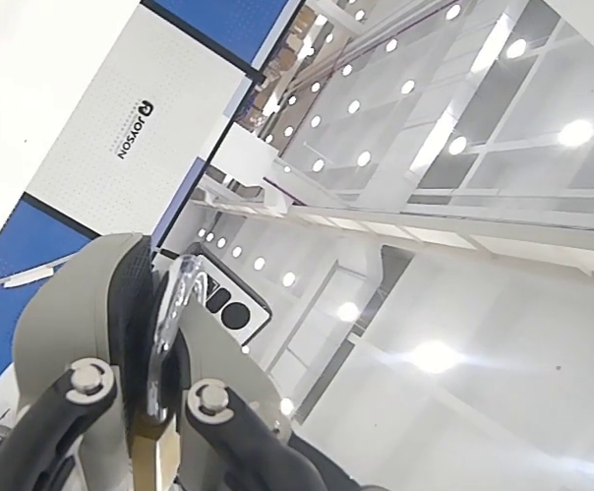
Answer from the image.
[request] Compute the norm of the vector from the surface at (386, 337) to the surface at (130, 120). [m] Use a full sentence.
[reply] The surface at (130, 120) lies at a distance from the surface at (386, 337) of about 6.60 meters.
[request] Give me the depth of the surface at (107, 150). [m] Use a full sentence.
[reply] From where the picture was taken, the surface at (107, 150) is about 2.87 meters away.
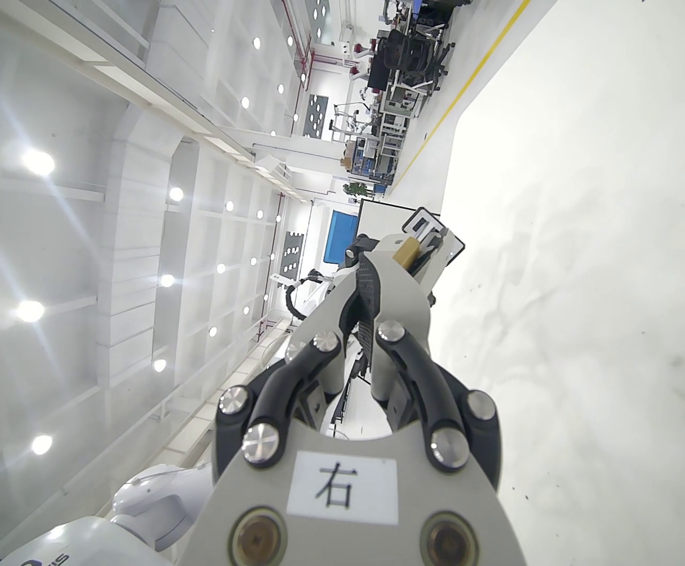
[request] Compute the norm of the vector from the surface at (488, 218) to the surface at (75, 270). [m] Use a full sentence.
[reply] The surface at (75, 270) lies at a distance from the surface at (488, 218) of about 4.72 meters.
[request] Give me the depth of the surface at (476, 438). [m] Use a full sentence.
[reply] From where the picture was taken, the surface at (476, 438) is about 0.08 meters away.
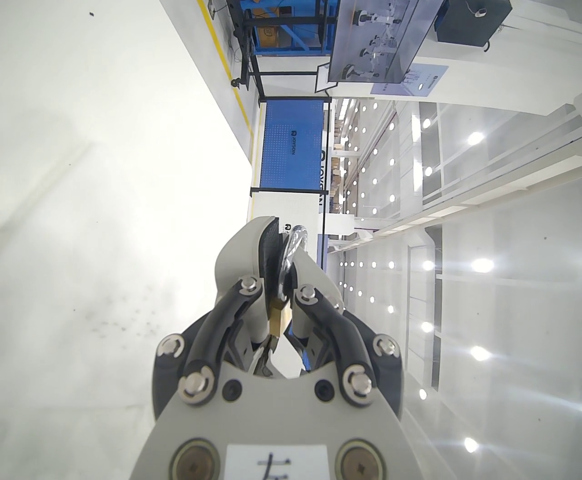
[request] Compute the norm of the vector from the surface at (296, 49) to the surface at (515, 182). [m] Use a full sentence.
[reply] The surface at (515, 182) lies at a distance from the surface at (296, 49) of about 5.22 meters.
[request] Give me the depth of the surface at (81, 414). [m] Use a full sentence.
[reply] From where the picture was taken, the surface at (81, 414) is about 0.18 meters away.
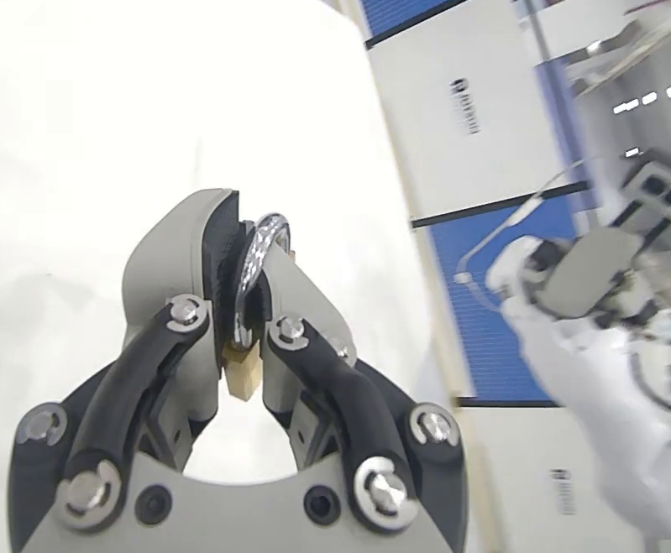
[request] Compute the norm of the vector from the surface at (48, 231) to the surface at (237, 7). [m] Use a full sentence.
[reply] The surface at (237, 7) lies at a distance from the surface at (48, 231) of about 0.29 meters.
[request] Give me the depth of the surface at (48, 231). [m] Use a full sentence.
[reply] From where the picture was taken, the surface at (48, 231) is about 0.16 meters away.
